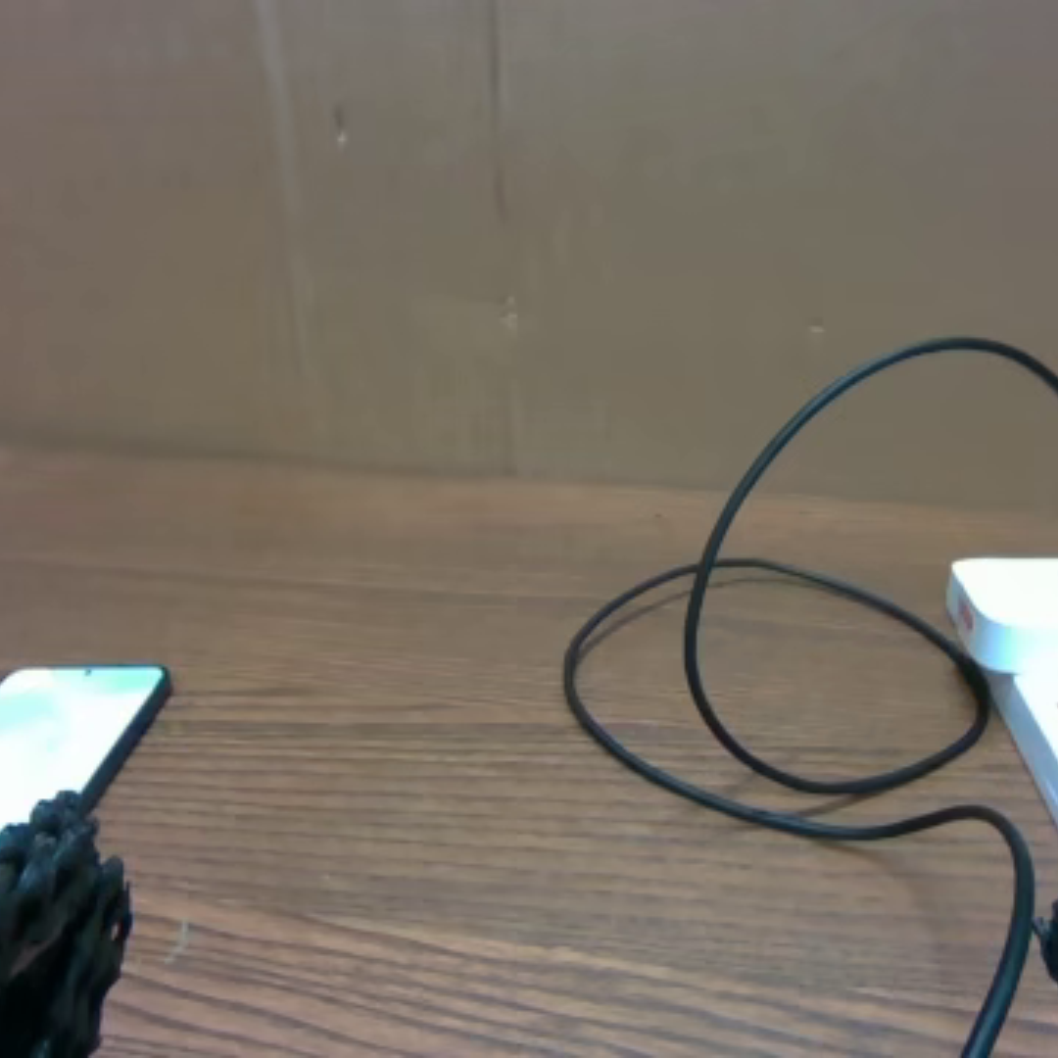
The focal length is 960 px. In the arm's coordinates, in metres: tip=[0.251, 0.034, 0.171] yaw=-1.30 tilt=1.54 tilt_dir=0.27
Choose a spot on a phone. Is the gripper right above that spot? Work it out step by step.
Phone: at (54, 730)
Going straight down, the gripper lands: below the picture
Error right in the picture ≈ -0.228 m
Error up in the picture ≈ 0.241 m
Picture right, in the arm's axes = (cos(yaw), sin(yaw)) = (cos(-1.30), sin(-1.30)) = (0.267, -0.964)
Picture up, in the arm's axes = (-sin(yaw), cos(yaw)) = (0.964, 0.267)
Move = error right · picture right + error up · picture up = -0.228 · (0.267, -0.964) + 0.241 · (0.964, 0.267) = (0.171, 0.284) m
Goal = tip + move = (0.251, 0.034) + (0.171, 0.284) = (0.422, 0.318) m
Length of the move = √(0.171² + 0.284²) = 0.332 m
Lined up (within 0.02 m)? 0.332 ≥ 0.02, so no
